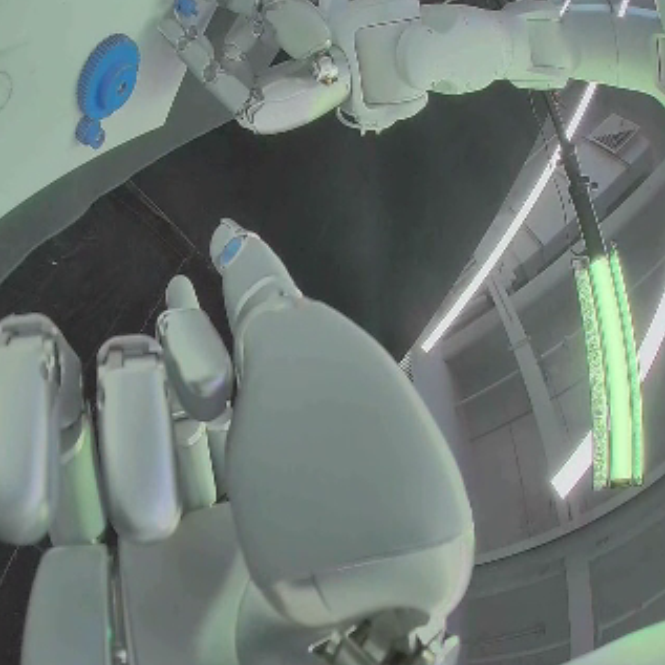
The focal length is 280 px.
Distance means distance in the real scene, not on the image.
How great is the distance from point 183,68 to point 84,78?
17.9 centimetres

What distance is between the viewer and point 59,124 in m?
0.127

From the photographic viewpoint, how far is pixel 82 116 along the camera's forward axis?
14.8 centimetres

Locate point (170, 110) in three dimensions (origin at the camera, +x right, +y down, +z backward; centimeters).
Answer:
(-20.8, -25.0, -30.0)

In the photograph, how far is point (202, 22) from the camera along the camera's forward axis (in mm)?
221

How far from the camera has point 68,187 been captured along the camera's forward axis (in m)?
0.184

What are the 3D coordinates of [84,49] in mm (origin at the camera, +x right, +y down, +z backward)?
(-159, -163, -107)

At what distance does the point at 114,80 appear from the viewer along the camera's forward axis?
0.139 metres

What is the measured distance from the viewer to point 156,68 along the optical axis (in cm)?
20.8

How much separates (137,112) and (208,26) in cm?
12.3

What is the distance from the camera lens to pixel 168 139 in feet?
1.163

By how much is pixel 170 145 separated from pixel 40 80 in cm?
32.1

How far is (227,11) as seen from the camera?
9.93 inches

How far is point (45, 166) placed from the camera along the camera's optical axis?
0.134 meters

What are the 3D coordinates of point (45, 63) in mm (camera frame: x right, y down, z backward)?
(-166, -139, -82)

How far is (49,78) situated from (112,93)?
0.187 feet

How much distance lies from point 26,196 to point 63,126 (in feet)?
0.184
